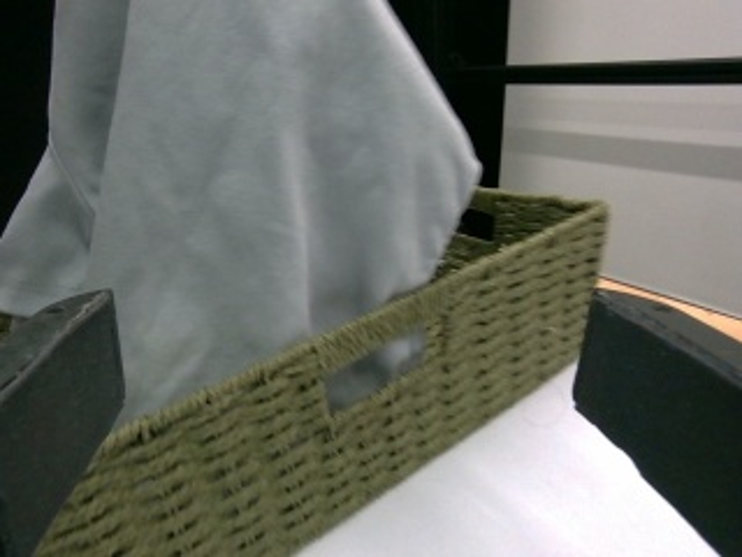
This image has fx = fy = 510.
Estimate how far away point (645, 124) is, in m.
1.269
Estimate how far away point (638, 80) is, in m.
0.987
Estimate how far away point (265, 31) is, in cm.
20.0
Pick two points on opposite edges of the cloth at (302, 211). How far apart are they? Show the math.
Actual size ≈ 20.5 cm
Edge pixels: (17, 211), (462, 211)
Size in pixels = 462 − 17 = 445 px
